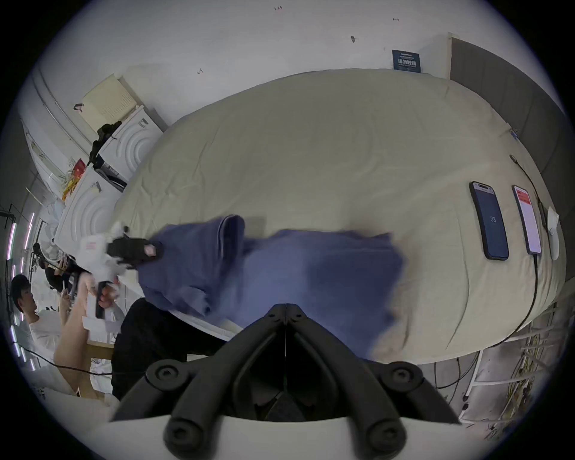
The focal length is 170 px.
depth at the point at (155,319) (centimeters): 29.8
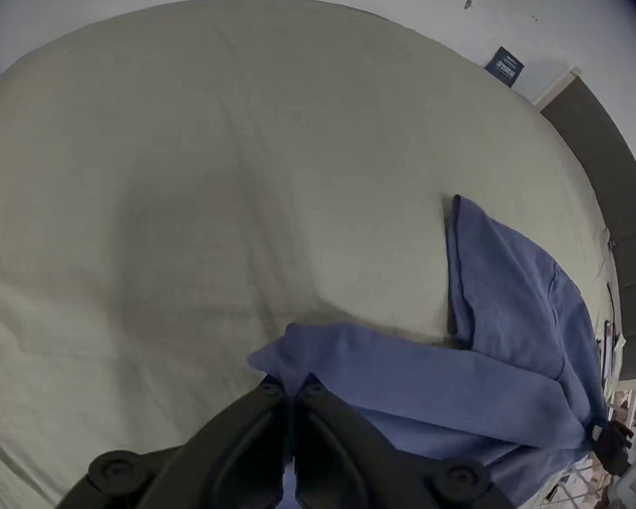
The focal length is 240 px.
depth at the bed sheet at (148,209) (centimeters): 13.4
